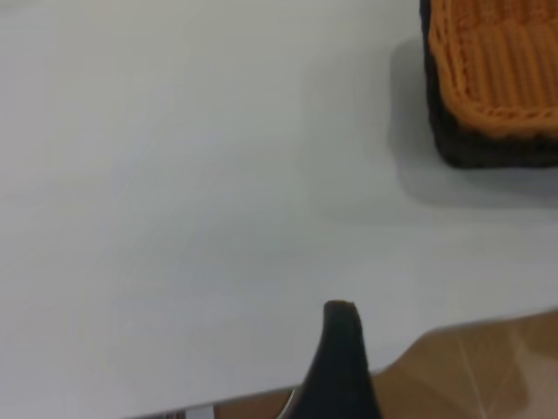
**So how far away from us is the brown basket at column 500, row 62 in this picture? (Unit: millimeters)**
Estimated at 519 mm.

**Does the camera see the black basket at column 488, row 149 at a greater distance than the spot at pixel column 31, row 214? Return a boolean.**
False

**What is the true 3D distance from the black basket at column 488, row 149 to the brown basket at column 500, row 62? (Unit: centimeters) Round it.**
approx 12 cm

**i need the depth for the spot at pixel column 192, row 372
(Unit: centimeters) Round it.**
46 cm.

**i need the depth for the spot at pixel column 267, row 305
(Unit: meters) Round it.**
It's about 0.48 m away.

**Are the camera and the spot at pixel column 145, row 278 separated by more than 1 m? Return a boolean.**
False

